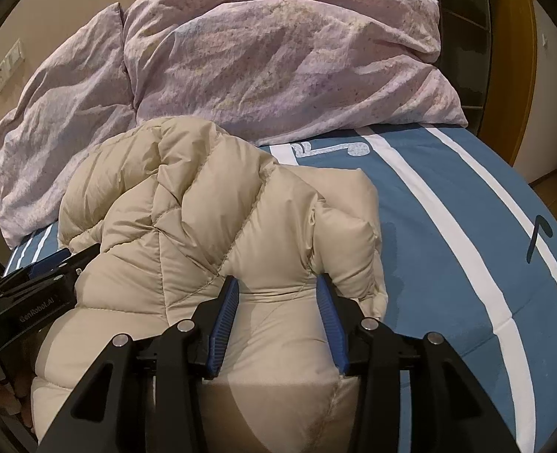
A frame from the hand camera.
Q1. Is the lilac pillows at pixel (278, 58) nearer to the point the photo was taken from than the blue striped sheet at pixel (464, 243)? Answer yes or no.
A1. No

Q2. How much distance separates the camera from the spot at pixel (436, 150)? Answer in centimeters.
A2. Roughly 25.2 cm

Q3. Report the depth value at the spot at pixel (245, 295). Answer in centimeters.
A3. Roughly 11.7 cm

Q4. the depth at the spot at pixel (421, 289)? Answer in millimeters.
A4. Roughly 143 mm

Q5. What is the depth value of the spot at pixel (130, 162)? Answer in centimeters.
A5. Roughly 12.4 cm

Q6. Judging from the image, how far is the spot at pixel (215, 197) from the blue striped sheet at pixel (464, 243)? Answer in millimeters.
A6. Roughly 209 mm

